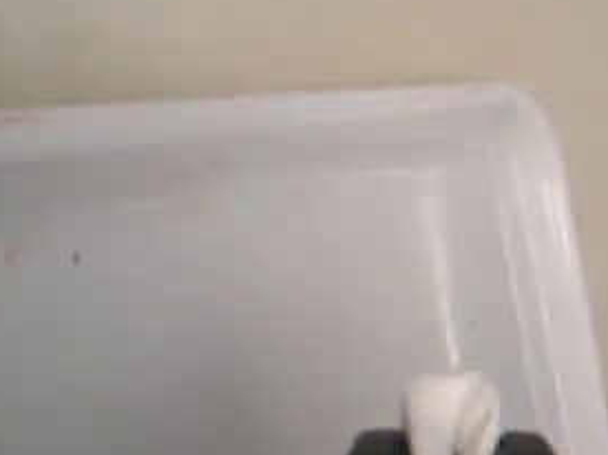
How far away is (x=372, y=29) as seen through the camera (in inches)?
9.95

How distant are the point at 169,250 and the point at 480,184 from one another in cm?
11.5

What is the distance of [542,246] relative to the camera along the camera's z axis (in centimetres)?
29.3

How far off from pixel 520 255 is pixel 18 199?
6.34 inches

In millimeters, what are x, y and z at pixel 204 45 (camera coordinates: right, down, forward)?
(-18, -34, 204)

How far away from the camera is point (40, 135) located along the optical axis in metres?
0.158

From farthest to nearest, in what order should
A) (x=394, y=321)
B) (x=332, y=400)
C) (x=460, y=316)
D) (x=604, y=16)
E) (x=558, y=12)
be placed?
1. (x=604, y=16)
2. (x=558, y=12)
3. (x=460, y=316)
4. (x=394, y=321)
5. (x=332, y=400)

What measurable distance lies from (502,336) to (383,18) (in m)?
0.086

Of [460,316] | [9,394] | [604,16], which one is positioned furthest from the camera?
[604,16]

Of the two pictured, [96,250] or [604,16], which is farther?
[604,16]

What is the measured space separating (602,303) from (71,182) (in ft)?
0.733

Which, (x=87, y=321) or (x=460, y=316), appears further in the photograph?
(x=460, y=316)

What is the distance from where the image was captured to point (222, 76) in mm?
207

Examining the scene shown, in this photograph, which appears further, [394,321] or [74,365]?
[394,321]

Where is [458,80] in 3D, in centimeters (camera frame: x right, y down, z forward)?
(4.1, -3.9, 28.4)

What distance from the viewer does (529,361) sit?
0.284 meters

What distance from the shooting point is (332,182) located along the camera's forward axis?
0.740ft

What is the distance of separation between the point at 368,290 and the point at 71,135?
87mm

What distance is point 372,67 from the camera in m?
0.251

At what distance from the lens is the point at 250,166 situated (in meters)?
0.202

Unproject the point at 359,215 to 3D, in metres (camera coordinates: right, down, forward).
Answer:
(0.012, -0.003, 0.231)

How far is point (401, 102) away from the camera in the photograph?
239mm
